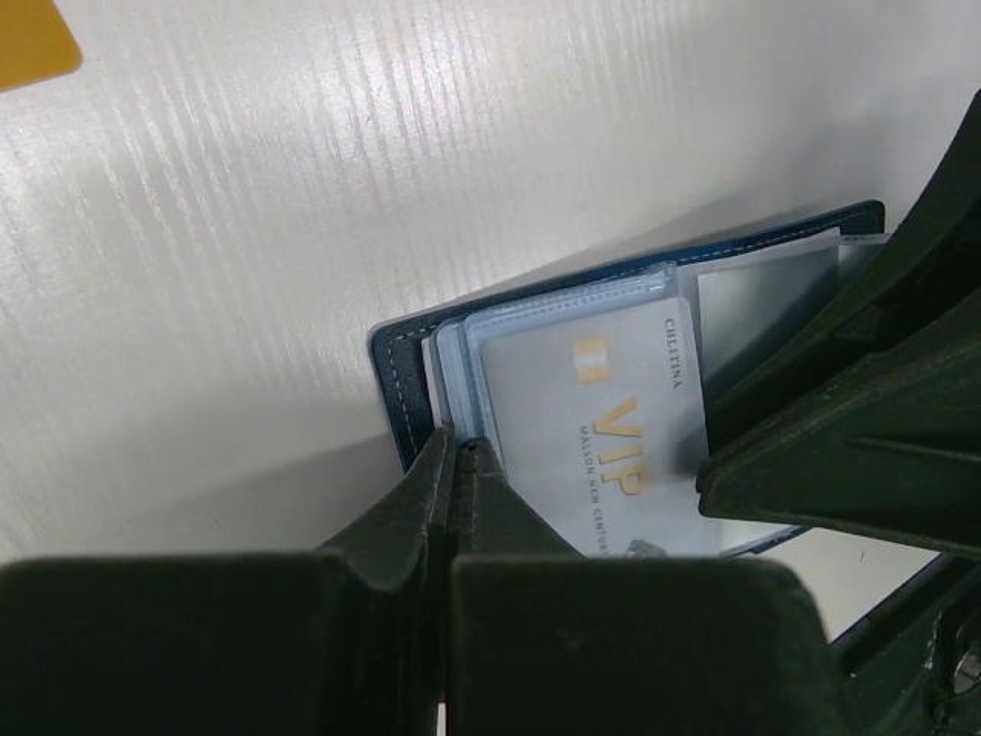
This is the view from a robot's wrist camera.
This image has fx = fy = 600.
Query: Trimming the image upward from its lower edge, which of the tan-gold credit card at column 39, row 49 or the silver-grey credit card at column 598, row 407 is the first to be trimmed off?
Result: the silver-grey credit card
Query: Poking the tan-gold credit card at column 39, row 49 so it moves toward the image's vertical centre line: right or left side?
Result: left
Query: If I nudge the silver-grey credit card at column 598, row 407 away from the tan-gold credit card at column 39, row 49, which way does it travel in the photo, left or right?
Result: right
